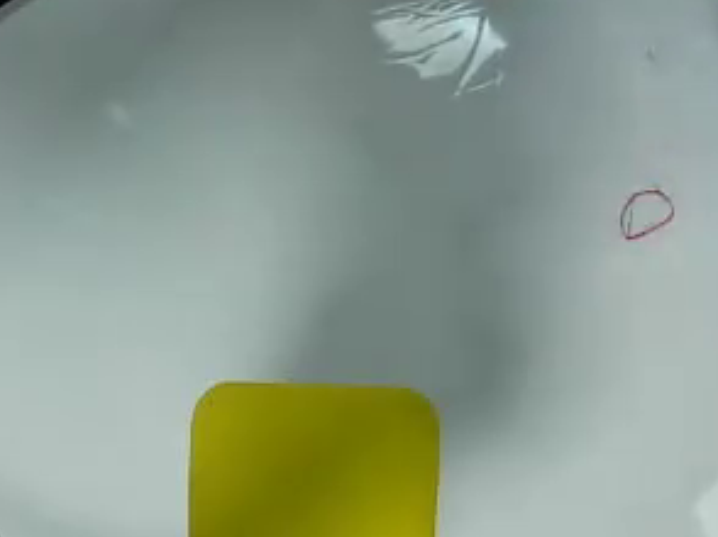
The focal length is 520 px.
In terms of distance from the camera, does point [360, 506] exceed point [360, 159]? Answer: no
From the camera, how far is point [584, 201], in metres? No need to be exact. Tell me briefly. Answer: Its depth is about 0.23 m.
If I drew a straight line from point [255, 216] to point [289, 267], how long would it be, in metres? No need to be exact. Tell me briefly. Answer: It comes to 0.03 m.
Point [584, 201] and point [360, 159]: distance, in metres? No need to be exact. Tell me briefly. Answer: 0.11 m
